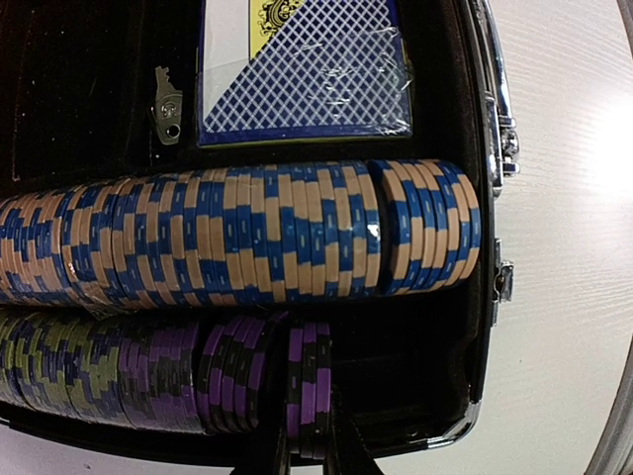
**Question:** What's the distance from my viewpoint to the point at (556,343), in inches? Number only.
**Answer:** 5.3

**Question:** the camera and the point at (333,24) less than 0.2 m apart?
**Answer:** yep

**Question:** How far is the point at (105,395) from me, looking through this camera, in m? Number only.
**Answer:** 0.078

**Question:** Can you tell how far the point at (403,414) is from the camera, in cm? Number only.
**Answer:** 10.3

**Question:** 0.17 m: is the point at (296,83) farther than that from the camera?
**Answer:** nope

